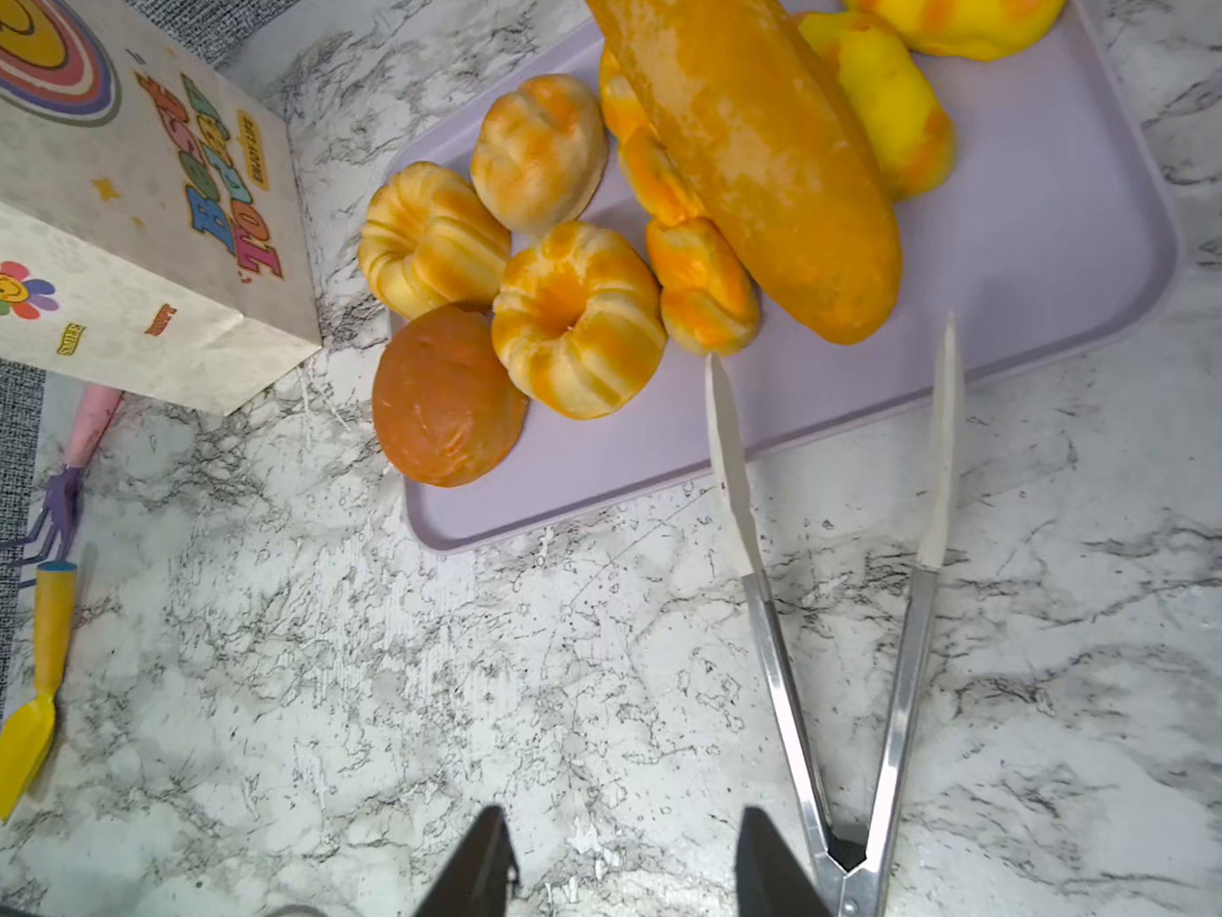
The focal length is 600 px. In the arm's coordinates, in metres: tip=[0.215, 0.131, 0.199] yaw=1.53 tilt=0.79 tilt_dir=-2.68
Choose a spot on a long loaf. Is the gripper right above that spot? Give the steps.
Long loaf: at (748, 108)
Going straight down, the gripper lands at: (799, 714)
Error right in the image ≈ 0.006 m (measured in the arm's xy plane; from this camera angle, the point appears left of the landing spot)
Error up in the image ≈ 0.214 m
Image right, in the arm's axes = (cos(yaw), sin(yaw)) = (cos(1.53), sin(1.53)) = (0.041, 0.999)
Image up, in the arm's axes = (-sin(yaw), cos(yaw)) = (-0.999, 0.041)
Move = error right · image right + error up · image up = 0.006 · (0.041, 0.999) + 0.214 · (-0.999, 0.041) = (-0.214, 0.015) m
New position = tip + move = (0.215, 0.131) + (-0.214, 0.015) = (0.001, 0.146) m
Length of the move = √((-0.214)² + 0.015²) = 0.215 m
Lined up (within 0.02 m)? 0.215 ≥ 0.02, so no
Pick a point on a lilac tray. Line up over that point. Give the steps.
Lilac tray: at (1043, 245)
Going straight down, the gripper lands at: (799, 714)
Error right in the image ≈ 0.109 m
Error up in the image ≈ 0.178 m
Image right, in the arm's axes = (cos(yaw), sin(yaw)) = (cos(1.53), sin(1.53)) = (0.041, 0.999)
Image up, in the arm's axes = (-sin(yaw), cos(yaw)) = (-0.999, 0.041)
Move = error right · image right + error up · image up = 0.109 · (0.041, 0.999) + 0.178 · (-0.999, 0.041) = (-0.173, 0.116) m
New position = tip + move = (0.215, 0.131) + (-0.173, 0.116) = (0.042, 0.247) m
Length of the move = √((-0.173)² + 0.116²) = 0.208 m
Lined up already (within 0.02 m)? 0.208 ≥ 0.02, so no
